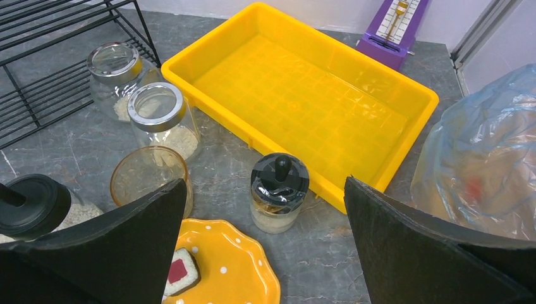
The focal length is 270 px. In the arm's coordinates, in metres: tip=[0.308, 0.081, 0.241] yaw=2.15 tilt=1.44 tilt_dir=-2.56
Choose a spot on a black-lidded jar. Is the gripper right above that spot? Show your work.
Black-lidded jar: at (280, 173)
Going straight down, the gripper lands at: (260, 259)
Offset right in the image ≈ 0.018 m
Offset up in the image ≈ 0.060 m
Image right, in the arm's axes = (cos(yaw), sin(yaw)) = (cos(2.15), sin(2.15)) = (-0.547, 0.837)
Image up, in the arm's axes = (-sin(yaw), cos(yaw)) = (-0.837, -0.547)
Move = offset right × image right + offset up × image up = 0.018 × (-0.547, 0.837) + 0.060 × (-0.837, -0.547) = (-0.060, -0.018) m
Goal = tip + move = (0.308, 0.081) + (-0.060, -0.018) = (0.248, 0.063) m
Distance to move = √((-0.060)² + (-0.018)²) = 0.063 m
Lined up (within 0.02 m)? 0.063 ≥ 0.02, so no
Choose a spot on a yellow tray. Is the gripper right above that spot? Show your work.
Yellow tray: at (311, 101)
Going straight down, the gripper lands at: (260, 259)
Offset right in the image ≈ 0.087 m
Offset up in the image ≈ 0.265 m
Image right, in the arm's axes = (cos(yaw), sin(yaw)) = (cos(2.15), sin(2.15)) = (-0.547, 0.837)
Image up, in the arm's axes = (-sin(yaw), cos(yaw)) = (-0.837, -0.547)
Move = offset right × image right + offset up × image up = 0.087 × (-0.547, 0.837) + 0.265 × (-0.837, -0.547) = (-0.269, -0.072) m
Goal = tip + move = (0.308, 0.081) + (-0.269, -0.072) = (0.039, 0.009) m
Distance to move = √((-0.269)² + (-0.072)²) = 0.278 m
Lined up (within 0.02 m)? 0.278 ≥ 0.02, so no
